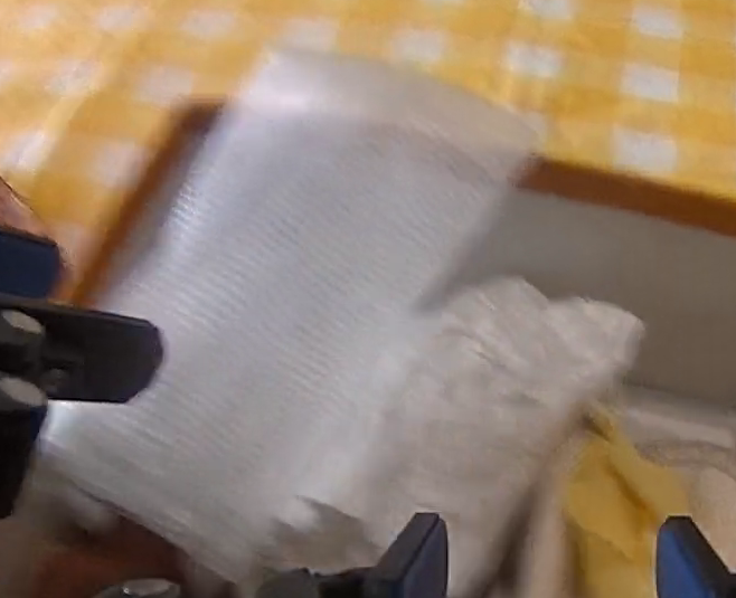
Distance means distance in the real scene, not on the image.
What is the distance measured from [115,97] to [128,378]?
1.038ft

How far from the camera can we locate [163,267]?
0.229 meters

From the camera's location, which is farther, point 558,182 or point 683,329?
point 683,329

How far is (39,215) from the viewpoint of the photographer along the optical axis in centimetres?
39.3

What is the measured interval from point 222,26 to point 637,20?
235 millimetres

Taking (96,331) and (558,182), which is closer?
(96,331)

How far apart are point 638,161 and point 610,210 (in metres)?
0.154

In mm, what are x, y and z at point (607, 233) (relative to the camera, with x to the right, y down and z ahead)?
(72, -20, 246)

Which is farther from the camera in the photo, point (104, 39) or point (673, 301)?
point (104, 39)

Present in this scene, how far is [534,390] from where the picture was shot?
0.741 ft

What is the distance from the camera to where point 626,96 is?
40.3 cm

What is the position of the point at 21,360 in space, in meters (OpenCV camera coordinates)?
(-0.057, 0.009, 0.129)

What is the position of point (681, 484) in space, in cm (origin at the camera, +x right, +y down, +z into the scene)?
(9.3, 5.6, 23.6)

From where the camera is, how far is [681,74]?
16.25 inches

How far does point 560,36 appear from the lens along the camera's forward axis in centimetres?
43.4

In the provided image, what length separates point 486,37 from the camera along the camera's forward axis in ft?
1.433

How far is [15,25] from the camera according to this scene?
1.609 feet

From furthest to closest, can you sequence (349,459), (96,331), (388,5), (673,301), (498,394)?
(388,5), (673,301), (498,394), (349,459), (96,331)

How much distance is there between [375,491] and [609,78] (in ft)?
0.963

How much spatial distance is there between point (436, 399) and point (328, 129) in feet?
0.274

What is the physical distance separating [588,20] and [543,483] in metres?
0.309

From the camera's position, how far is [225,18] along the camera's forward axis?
0.465 m

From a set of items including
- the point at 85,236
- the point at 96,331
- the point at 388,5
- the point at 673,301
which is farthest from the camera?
the point at 388,5
